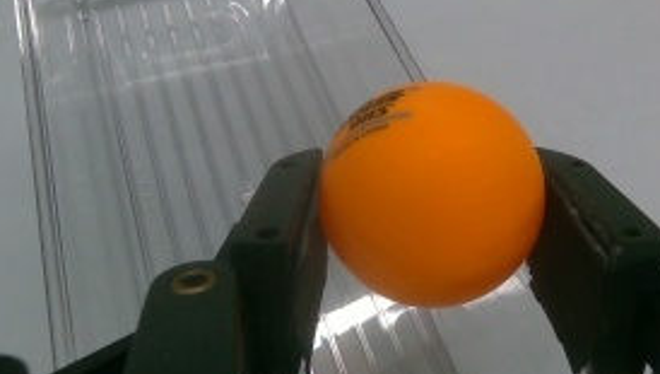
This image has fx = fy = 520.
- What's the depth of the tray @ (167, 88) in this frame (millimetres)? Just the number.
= 227
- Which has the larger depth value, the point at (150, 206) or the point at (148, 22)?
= point at (148, 22)
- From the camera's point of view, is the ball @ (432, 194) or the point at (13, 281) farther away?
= point at (13, 281)
